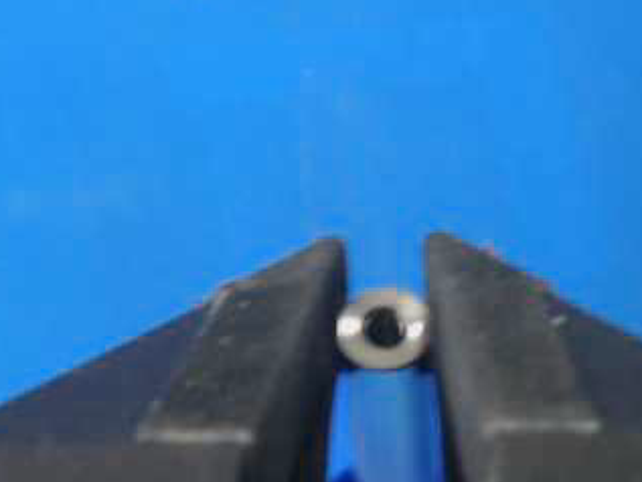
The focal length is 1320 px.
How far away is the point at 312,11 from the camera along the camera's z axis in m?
0.317

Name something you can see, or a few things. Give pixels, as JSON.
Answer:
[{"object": "shaft", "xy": [381, 331]}]

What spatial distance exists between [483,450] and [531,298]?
0.032 meters

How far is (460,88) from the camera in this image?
0.302 meters

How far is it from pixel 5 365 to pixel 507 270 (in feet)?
0.499

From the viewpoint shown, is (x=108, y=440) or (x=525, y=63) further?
(x=525, y=63)

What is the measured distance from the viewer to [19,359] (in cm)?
26.5

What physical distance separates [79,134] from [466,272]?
0.576 ft

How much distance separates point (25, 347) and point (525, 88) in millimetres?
125

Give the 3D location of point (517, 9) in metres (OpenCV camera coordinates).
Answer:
(0.047, -0.056, 0.316)

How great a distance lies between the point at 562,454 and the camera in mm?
92

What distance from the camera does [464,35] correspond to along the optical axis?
311 millimetres

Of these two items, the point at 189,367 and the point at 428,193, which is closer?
the point at 189,367

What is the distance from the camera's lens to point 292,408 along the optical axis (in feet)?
0.373

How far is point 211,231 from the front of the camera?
0.925 ft

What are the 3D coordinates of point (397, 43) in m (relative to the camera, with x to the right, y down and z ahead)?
(0.018, -0.047, 0.310)

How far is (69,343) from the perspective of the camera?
0.873 ft
